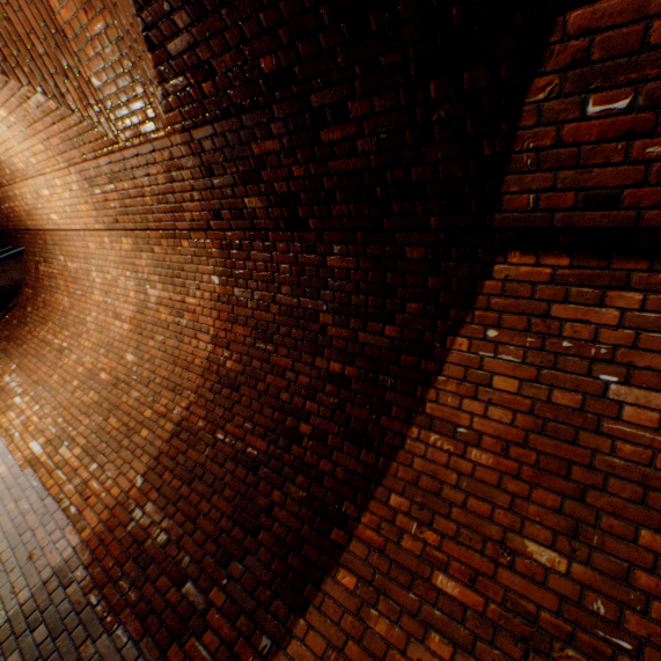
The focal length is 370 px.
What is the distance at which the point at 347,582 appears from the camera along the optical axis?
236 centimetres

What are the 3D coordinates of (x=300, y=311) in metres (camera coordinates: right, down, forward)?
(-0.26, -0.16, 3.20)

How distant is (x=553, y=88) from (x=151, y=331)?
4.82 m

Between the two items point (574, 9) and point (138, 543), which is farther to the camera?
point (138, 543)

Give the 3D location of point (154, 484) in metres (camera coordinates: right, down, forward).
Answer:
(-1.68, 1.47, 3.57)

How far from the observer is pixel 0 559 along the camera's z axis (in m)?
3.46

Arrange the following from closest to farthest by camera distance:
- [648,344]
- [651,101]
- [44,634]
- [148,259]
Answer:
[651,101] < [648,344] < [44,634] < [148,259]

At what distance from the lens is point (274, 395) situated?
11.0ft

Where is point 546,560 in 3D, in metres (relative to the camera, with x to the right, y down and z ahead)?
(1.13, 1.21, 1.92)

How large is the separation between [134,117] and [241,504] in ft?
11.5

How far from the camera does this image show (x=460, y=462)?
7.52 ft

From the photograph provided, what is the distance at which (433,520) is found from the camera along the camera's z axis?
90.0 inches

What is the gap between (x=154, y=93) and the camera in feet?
9.73

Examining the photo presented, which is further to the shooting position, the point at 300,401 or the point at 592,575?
the point at 300,401

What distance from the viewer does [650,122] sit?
4.37 ft

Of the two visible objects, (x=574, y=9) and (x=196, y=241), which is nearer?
(x=574, y=9)

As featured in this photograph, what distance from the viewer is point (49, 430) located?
4.88m

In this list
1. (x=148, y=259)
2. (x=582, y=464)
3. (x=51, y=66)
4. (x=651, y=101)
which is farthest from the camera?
(x=148, y=259)

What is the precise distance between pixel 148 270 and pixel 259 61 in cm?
340

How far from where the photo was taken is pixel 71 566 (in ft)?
10.4

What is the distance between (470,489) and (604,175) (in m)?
1.77

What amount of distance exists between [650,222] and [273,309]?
2666 millimetres

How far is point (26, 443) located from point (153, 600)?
335 centimetres
